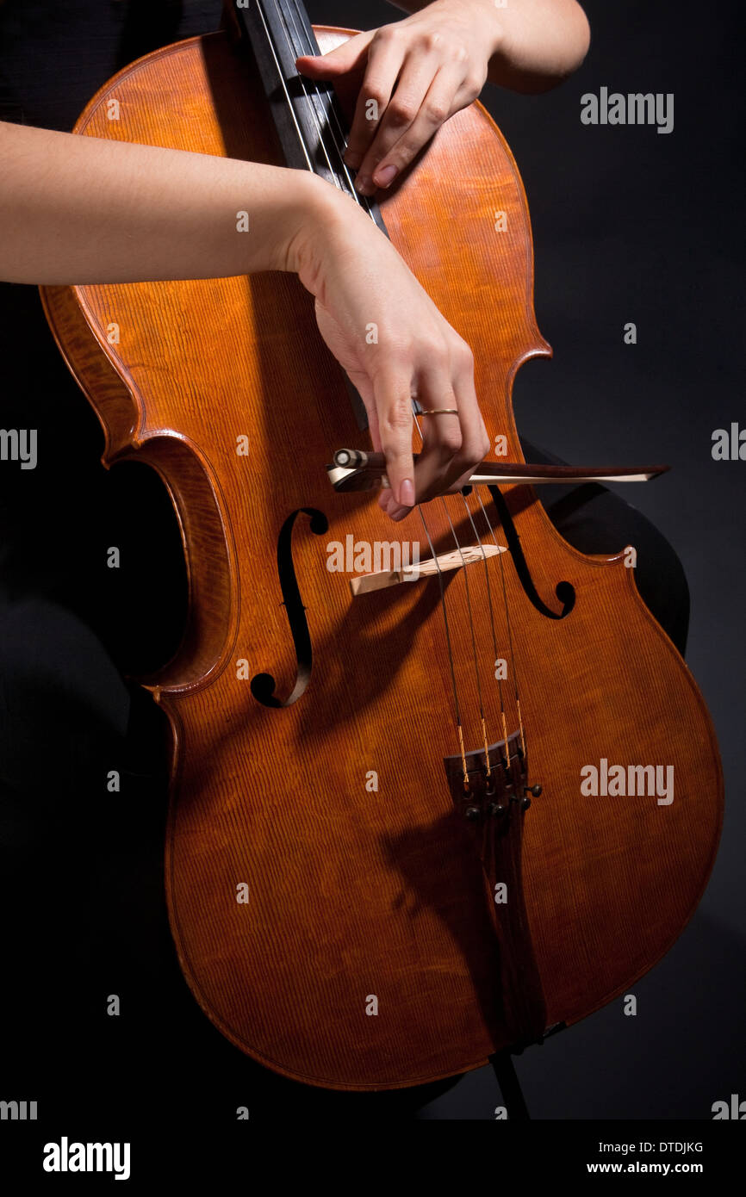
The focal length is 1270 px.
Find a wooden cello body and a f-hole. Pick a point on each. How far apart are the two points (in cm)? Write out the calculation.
Wooden cello body: at (368, 726), depth ≈ 84.4 cm
F-hole: at (292, 613), depth ≈ 84.6 cm
Gap across the image ≈ 9.0 cm
Depth gap = 84.6 - 84.4 = 0.2 cm
Straight-line distance = sqrt(gap across the image^2 + depth gap^2) = sqrt(9.0^2 + 0.2^2) = 9.0 cm
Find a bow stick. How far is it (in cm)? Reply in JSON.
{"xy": [485, 473], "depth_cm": 91.5}
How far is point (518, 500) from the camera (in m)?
0.953
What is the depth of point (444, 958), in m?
0.839
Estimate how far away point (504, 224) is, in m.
1.015
